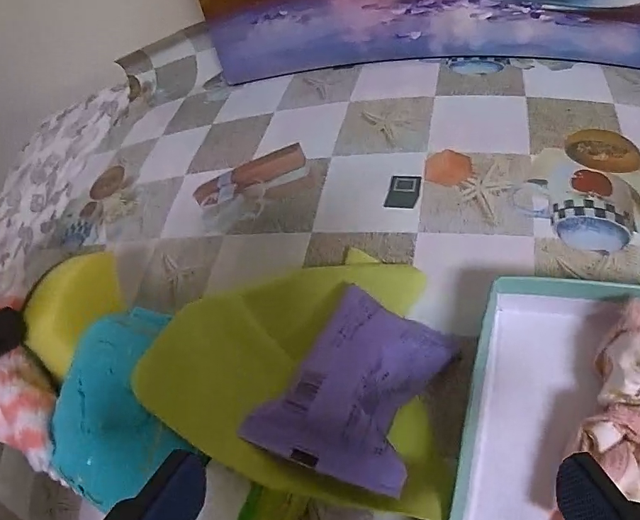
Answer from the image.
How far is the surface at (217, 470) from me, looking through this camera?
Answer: Maybe 14.9 cm.
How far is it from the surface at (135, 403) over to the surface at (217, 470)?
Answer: Looks like 4.1 cm.
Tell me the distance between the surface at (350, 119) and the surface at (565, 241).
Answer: I'd say 18.0 cm.
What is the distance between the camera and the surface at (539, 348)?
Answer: About 18.4 cm.
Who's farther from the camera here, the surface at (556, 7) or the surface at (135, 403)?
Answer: Looks like the surface at (556, 7).
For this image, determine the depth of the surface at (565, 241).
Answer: Depth: 21.0 cm.
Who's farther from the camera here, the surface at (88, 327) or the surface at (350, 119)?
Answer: I think the surface at (350, 119).
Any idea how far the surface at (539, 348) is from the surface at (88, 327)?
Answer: My estimate is 21.4 cm.
